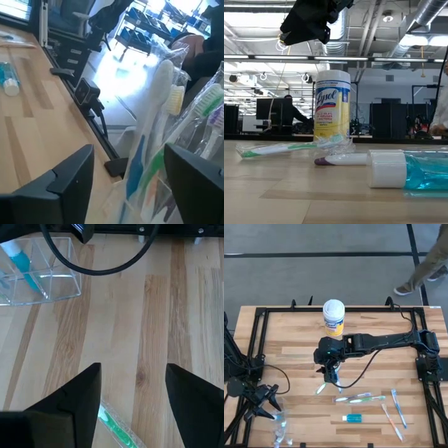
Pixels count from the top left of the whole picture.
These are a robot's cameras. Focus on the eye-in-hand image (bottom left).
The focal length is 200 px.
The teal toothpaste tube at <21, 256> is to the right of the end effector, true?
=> No
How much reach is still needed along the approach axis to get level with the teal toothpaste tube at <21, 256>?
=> 23.1 cm
